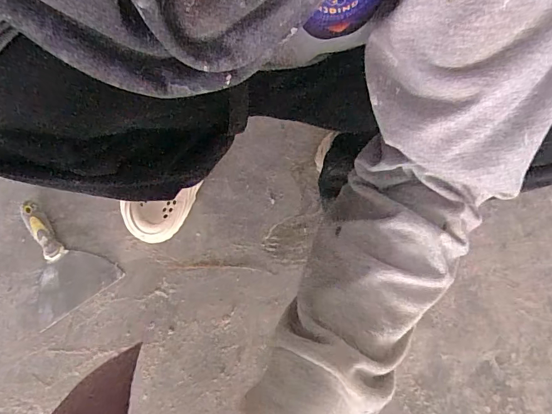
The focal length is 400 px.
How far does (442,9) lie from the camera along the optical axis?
0.21 meters

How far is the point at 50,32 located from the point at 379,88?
200 mm

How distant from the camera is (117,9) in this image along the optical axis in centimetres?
21.4

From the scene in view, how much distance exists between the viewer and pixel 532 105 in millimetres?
237

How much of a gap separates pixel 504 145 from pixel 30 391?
2.101ft

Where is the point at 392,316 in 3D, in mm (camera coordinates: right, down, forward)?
(67, 65, 239)

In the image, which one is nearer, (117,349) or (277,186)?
(117,349)

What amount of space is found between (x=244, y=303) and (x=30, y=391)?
1.084 ft

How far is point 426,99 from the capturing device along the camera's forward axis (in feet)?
0.76

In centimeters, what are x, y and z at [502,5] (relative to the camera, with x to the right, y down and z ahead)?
(10.5, -9.4, 19.5)

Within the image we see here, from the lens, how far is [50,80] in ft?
0.99

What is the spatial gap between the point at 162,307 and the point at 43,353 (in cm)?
18.5

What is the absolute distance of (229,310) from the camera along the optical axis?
59.9 cm

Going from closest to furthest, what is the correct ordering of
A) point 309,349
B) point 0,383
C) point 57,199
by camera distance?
point 309,349 < point 0,383 < point 57,199

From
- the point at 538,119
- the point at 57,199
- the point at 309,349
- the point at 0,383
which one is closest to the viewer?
the point at 309,349

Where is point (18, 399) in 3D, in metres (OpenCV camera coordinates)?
(-0.367, 0.274, 0.532)

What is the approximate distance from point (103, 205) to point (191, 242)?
164 mm

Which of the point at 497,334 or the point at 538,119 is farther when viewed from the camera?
the point at 497,334

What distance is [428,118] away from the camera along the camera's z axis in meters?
0.23

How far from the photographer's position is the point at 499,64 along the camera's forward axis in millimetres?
209

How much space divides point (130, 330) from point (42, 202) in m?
0.26

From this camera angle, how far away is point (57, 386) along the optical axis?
1.783 ft

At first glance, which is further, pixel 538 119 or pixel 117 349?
pixel 117 349
